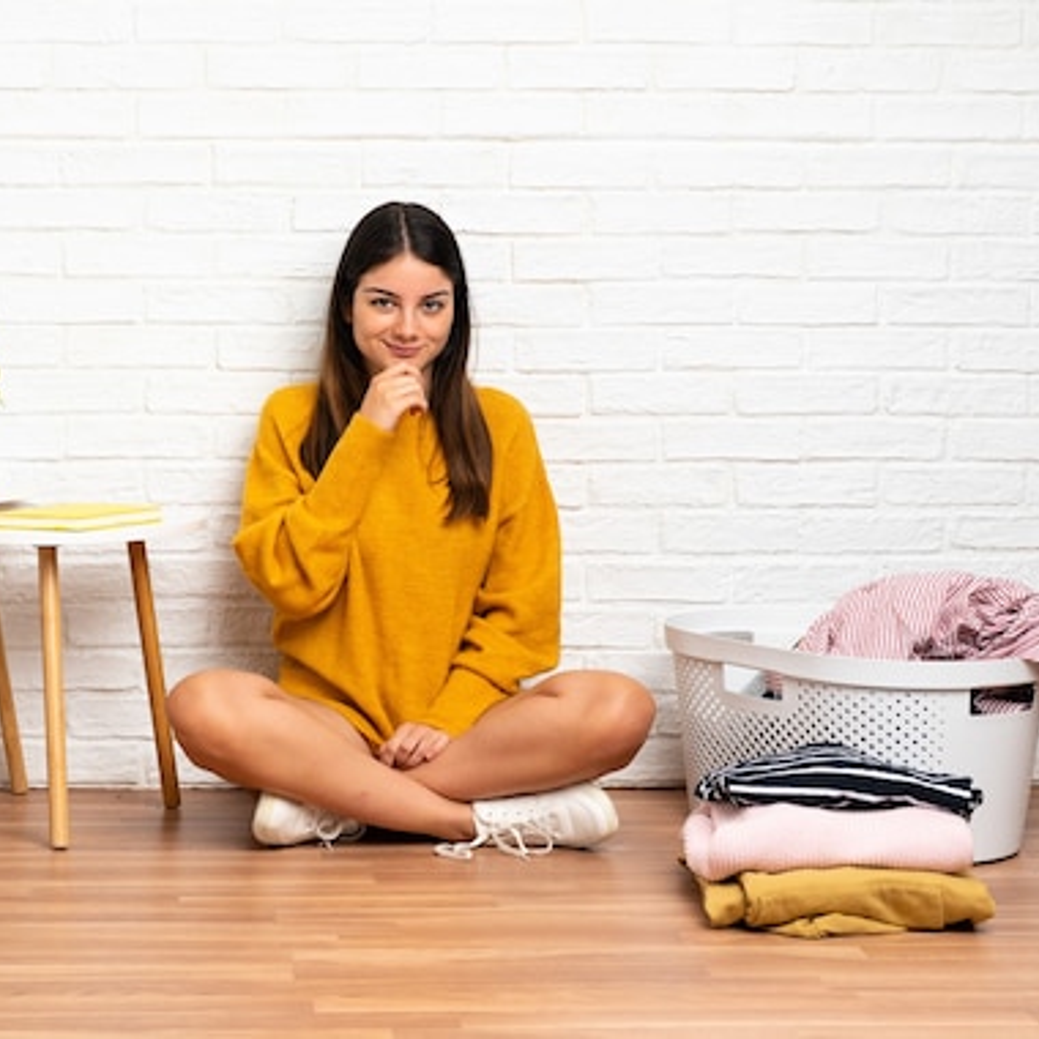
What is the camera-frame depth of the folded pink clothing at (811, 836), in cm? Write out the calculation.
Edges: (682, 841), (973, 841)
Actual size across the line of sight ≈ 36.9 cm
Size in pixels = 973 - 682 = 291 px
Focal length ≈ 2030 px
Depth = focal length · actual size / size in pixels = 2030 · 36.9 / 291 = 257.4 cm
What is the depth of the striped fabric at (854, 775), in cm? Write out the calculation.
Edges: (698, 780), (982, 795)
Actual size across the line of sight ≈ 36.9 cm
Size in pixels = √((982 - 698)² + (795 - 780)²) = 284 px
Depth = focal length · actual size / size in pixels = 2030 · 36.9 / 284 = 263.8 cm
